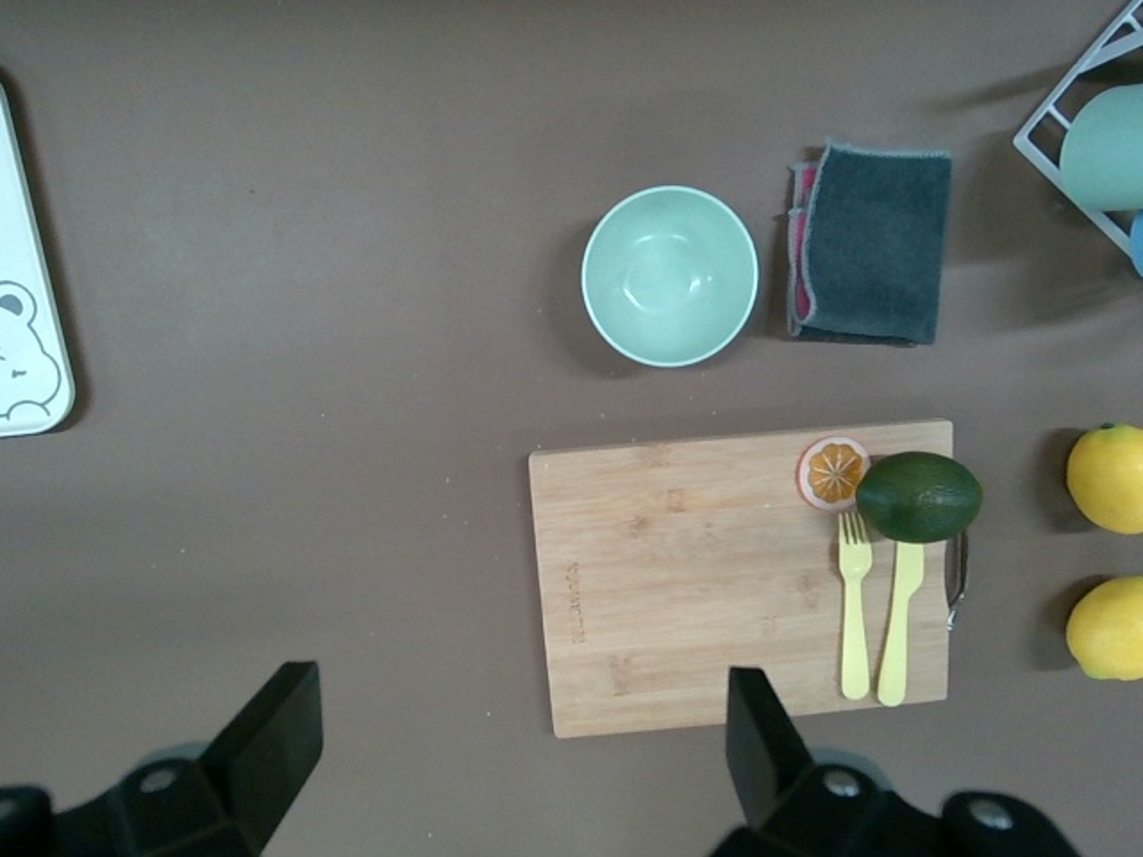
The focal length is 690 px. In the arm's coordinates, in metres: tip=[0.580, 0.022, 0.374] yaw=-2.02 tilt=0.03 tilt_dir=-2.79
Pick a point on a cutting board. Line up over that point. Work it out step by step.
Cutting board: at (684, 554)
Where the gripper would land: (546, 441)
Gap right in the image ≈ 0.106 m
Gap up in the image ≈ -0.089 m
Image right, in the arm's axes = (cos(yaw), sin(yaw)) = (cos(-2.02), sin(-2.02)) = (-0.434, -0.901)
Image up, in the arm's axes = (-sin(yaw), cos(yaw)) = (0.901, -0.434)
Move = gap right × image right + gap up × image up = 0.106 × (-0.434, -0.901) + (-0.089) × (0.901, -0.434) = (-0.126, -0.057) m
Target = tip + move = (0.580, 0.022) + (-0.126, -0.057) = (0.454, -0.035) m
Distance to move = √((-0.126)² + (-0.057)²) = 0.138 m
Lined up before moving (within 0.02 m)? 0.138 ≥ 0.02, so no
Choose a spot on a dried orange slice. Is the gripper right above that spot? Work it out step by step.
Dried orange slice: at (831, 468)
Where the gripper would land: (546, 441)
Gap right in the image ≈ 0.217 m
Gap up in the image ≈ -0.022 m
Image right, in the arm's axes = (cos(yaw), sin(yaw)) = (cos(-2.02), sin(-2.02)) = (-0.434, -0.901)
Image up, in the arm's axes = (-sin(yaw), cos(yaw)) = (0.901, -0.434)
Move = gap right × image right + gap up × image up = 0.217 × (-0.434, -0.901) + (-0.022) × (0.901, -0.434) = (-0.114, -0.186) m
Target = tip + move = (0.580, 0.022) + (-0.114, -0.186) = (0.466, -0.164) m
Distance to move = √((-0.114)² + (-0.186)²) = 0.218 m
Lined up (within 0.02 m)? 0.218 ≥ 0.02, so no
